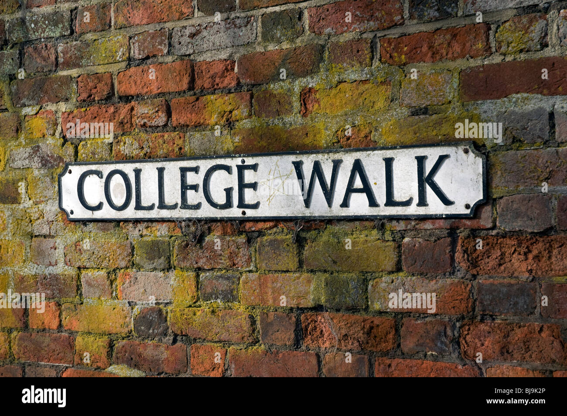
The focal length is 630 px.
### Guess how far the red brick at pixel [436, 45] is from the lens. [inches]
~48.8 in

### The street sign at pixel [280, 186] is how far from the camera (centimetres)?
~131.0 cm

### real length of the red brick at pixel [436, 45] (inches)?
~8.4 in

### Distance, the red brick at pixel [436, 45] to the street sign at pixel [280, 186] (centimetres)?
~42.0 cm

